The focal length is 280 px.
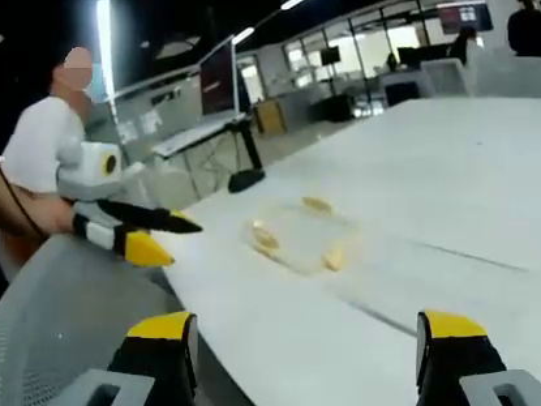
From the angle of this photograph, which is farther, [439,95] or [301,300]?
[439,95]

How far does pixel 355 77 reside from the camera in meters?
4.308

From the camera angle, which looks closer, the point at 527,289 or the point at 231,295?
the point at 527,289

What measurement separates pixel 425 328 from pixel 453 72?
2.443m

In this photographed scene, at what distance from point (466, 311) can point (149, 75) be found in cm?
528.0

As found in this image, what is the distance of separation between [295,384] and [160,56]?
203.23 inches

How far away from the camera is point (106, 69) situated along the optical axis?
3.736 meters

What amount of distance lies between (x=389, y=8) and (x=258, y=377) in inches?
211.46

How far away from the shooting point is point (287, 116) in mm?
4682

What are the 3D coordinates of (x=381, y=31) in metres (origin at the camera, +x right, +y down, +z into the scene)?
(1.873, -3.000, 3.876)

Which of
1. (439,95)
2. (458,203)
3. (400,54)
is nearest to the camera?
(458,203)

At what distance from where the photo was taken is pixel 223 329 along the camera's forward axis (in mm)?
268

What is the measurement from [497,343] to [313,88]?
493.7cm

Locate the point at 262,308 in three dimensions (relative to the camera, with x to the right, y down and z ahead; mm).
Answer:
(-10, 113, 281)

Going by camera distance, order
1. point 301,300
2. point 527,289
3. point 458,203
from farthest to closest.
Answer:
point 458,203 → point 301,300 → point 527,289

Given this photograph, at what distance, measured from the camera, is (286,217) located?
1.497 feet

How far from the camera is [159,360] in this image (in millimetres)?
74

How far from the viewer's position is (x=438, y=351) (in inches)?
2.74

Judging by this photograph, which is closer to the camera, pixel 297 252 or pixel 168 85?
pixel 297 252

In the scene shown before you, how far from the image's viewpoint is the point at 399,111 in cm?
93.6

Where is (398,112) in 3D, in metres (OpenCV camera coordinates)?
(0.482, -0.342, 0.930)

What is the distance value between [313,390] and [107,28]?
13.220 ft

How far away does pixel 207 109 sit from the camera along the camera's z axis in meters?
0.953
